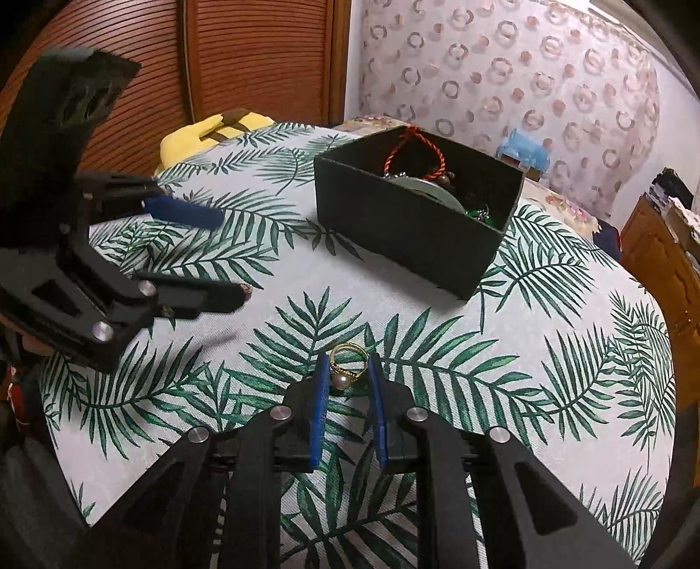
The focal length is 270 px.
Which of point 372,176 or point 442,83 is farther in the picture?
point 442,83

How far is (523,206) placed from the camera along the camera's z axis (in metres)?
0.245

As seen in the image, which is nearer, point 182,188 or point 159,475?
point 159,475

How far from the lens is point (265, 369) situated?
130 millimetres

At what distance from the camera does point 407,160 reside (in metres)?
0.240

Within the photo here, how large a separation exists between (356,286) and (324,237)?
0.170 ft

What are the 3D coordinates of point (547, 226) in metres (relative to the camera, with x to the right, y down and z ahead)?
(0.215, -0.074, 0.228)

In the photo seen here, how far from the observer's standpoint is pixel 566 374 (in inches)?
5.01

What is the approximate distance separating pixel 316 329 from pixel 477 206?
0.188 m

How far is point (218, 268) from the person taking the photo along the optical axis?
174 mm

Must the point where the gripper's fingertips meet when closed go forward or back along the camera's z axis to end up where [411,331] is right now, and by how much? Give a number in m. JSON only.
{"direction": "forward", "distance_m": 0.019}

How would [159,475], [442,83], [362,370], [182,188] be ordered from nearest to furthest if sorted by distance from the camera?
[159,475], [362,370], [182,188], [442,83]

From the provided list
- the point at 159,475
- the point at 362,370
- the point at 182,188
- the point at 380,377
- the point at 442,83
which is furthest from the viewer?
the point at 442,83

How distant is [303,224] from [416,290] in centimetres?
10.2

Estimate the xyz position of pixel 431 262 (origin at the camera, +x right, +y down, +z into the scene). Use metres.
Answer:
(0.051, -0.020, 0.160)

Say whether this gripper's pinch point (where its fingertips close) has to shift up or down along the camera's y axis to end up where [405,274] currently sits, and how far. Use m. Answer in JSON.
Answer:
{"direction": "up", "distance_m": 0.051}

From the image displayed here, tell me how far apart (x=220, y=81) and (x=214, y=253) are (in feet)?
2.916

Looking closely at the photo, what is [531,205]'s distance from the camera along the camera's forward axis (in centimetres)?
25.0

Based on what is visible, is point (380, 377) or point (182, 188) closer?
point (380, 377)

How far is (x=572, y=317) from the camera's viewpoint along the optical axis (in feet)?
0.510

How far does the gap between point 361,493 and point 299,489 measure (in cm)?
2.7

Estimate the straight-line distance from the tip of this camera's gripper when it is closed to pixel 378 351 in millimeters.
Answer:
19

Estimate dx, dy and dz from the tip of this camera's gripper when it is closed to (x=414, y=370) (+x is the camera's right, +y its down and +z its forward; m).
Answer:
(0.033, 0.002, 0.004)

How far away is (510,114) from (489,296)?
6.554 feet

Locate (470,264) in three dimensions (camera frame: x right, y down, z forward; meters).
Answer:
(0.069, -0.018, 0.141)

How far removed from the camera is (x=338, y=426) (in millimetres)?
114

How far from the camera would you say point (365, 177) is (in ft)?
0.485
